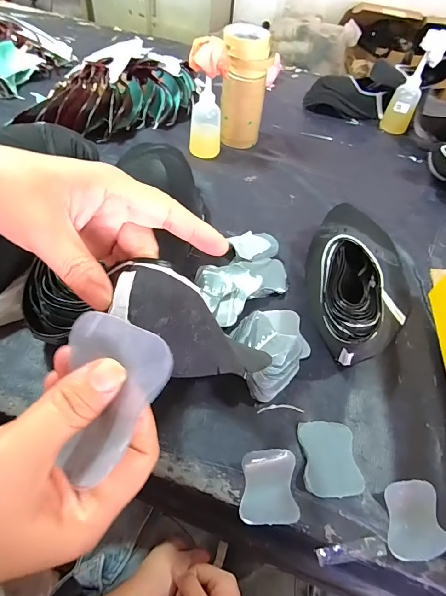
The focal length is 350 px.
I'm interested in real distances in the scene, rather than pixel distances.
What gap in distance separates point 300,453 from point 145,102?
763mm

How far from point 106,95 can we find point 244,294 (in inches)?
20.71

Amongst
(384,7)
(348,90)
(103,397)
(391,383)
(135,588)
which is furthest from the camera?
(384,7)

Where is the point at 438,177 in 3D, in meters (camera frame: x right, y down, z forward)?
(0.457, -0.255, 0.744)

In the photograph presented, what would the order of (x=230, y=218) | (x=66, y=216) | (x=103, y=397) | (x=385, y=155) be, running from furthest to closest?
(x=385, y=155)
(x=230, y=218)
(x=66, y=216)
(x=103, y=397)

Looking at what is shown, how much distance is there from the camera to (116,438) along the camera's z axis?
15.9 centimetres

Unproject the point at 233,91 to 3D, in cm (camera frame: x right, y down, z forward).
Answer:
(2.1, -41.2, 70.0)

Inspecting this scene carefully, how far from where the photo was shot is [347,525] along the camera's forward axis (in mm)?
359

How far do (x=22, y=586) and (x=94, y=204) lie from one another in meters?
0.761

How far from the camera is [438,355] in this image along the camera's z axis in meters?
0.481

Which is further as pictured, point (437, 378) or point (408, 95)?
point (408, 95)

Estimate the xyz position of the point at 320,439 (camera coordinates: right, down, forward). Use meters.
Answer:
(0.112, 0.162, 0.404)

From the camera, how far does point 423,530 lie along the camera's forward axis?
34.9 centimetres

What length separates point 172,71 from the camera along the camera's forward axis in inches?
31.77

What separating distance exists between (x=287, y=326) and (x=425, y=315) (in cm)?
21.3

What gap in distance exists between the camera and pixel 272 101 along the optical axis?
932 millimetres

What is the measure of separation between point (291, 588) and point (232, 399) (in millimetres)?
243

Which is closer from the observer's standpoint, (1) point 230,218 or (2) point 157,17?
(1) point 230,218

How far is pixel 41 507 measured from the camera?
0.460 feet

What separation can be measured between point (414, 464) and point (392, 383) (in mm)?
97

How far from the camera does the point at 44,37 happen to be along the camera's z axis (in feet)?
3.126

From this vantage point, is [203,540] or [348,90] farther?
[348,90]

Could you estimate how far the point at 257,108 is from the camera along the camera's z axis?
0.728 m
